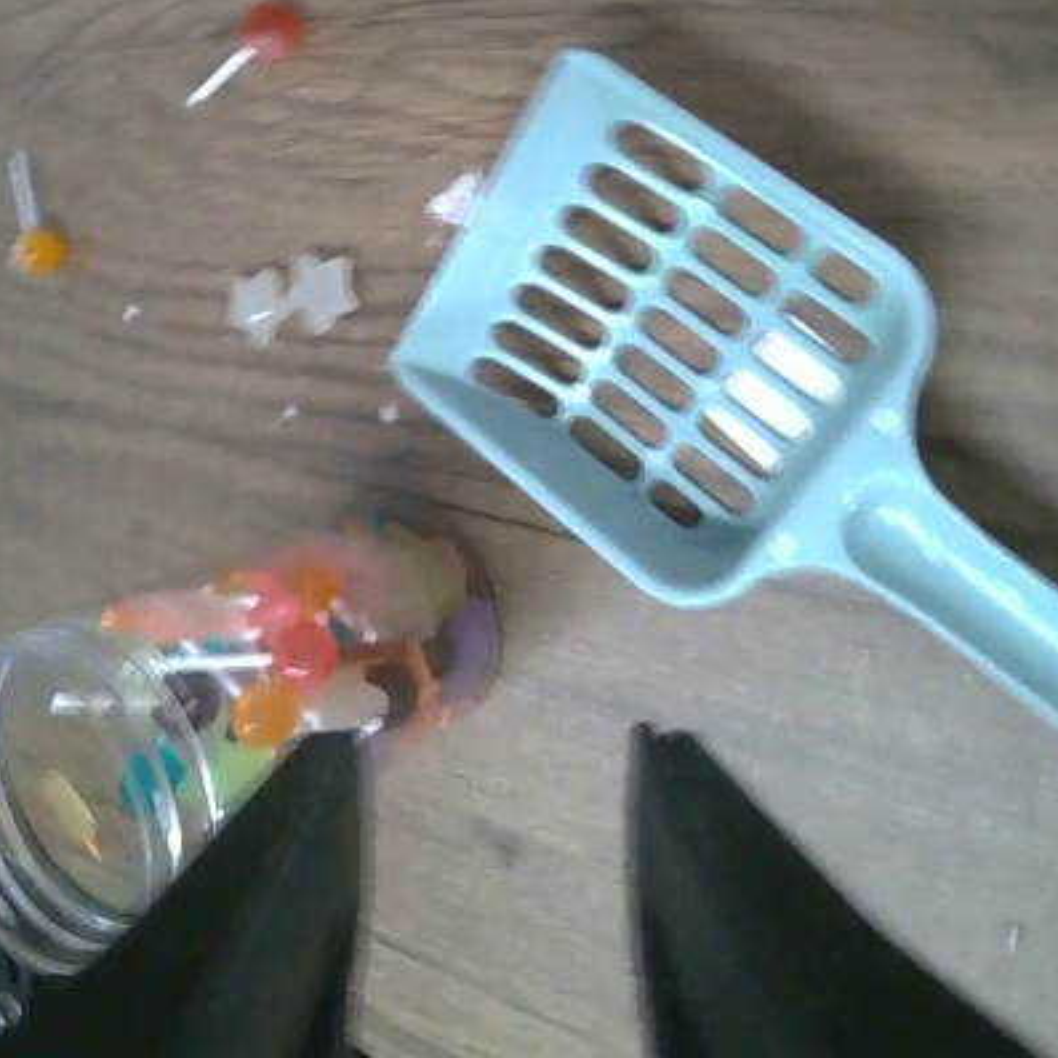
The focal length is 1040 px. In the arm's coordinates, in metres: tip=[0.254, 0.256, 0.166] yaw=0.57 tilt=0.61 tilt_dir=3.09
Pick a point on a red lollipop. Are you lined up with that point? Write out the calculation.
Red lollipop: at (275, 30)
Spot straight below the gripper: (817, 535)
Gap right in the image ≈ -0.146 m
Gap up in the image ≈ 0.119 m
Image right, in the arm's axes = (cos(yaw), sin(yaw)) = (cos(0.57), sin(0.57)) = (0.842, 0.540)
Image up, in the arm's axes = (-sin(yaw), cos(yaw)) = (-0.540, 0.842)
Move = gap right · image right + gap up · image up = -0.146 · (0.842, 0.540) + 0.119 · (-0.540, 0.842) = (-0.187, 0.021) m
New position = tip + move = (0.254, 0.256) + (-0.187, 0.021) = (0.067, 0.277) m
Length of the move = √((-0.187)² + 0.021²) = 0.188 m
Lined up (within 0.02 m)? 0.188 ≥ 0.02, so no
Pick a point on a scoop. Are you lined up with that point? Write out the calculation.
Scoop: at (664, 337)
Spot straight below the gripper: (817, 535)
Gap right in the image ≈ -0.040 m
Gap up in the image ≈ 0.039 m
Image right, in the arm's axes = (cos(yaw), sin(yaw)) = (cos(0.57), sin(0.57)) = (0.842, 0.540)
Image up, in the arm's axes = (-sin(yaw), cos(yaw)) = (-0.540, 0.842)
Move = gap right · image right + gap up · image up = -0.040 · (0.842, 0.540) + 0.039 · (-0.540, 0.842) = (-0.055, 0.011) m
New position = tip + move = (0.254, 0.256) + (-0.055, 0.011) = (0.199, 0.267) m
Length of the move = √((-0.055)² + 0.011²) = 0.056 m
Lined up (within 0.02 m)? 0.056 ≥ 0.02, so no
